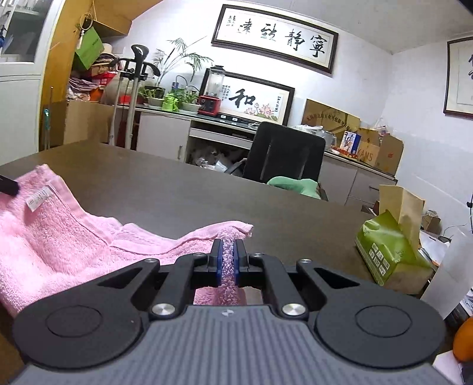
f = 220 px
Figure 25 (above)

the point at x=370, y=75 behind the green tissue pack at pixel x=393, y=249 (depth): 144cm
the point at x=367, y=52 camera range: 161cm
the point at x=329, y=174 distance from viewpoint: 153cm
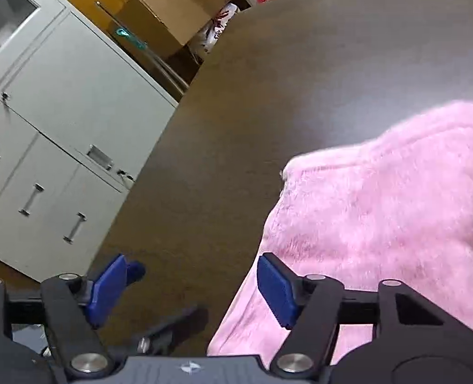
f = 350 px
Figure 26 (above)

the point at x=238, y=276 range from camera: 27cm
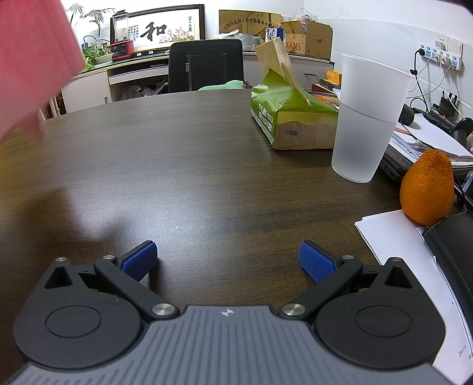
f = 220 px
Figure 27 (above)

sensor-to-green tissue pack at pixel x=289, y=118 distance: 25cm
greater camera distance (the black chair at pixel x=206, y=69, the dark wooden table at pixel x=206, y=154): the black chair
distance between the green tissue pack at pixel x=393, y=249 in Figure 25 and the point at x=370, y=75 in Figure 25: 230cm
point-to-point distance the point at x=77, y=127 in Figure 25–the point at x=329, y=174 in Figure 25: 195cm
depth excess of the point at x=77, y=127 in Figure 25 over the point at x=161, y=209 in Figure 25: 98cm
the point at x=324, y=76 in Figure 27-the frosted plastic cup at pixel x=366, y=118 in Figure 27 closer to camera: the frosted plastic cup at pixel x=366, y=118 in Figure 27
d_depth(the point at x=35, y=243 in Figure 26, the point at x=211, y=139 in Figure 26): 59cm
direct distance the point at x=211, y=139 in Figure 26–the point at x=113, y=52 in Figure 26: 99cm
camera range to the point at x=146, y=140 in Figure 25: 163cm
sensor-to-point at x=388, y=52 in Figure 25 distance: 155cm
